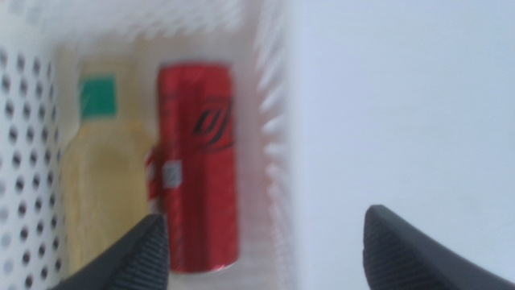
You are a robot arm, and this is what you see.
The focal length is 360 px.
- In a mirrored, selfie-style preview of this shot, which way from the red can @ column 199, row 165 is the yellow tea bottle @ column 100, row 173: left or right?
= right
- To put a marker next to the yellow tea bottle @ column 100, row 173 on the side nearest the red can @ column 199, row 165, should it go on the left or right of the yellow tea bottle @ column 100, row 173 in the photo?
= right
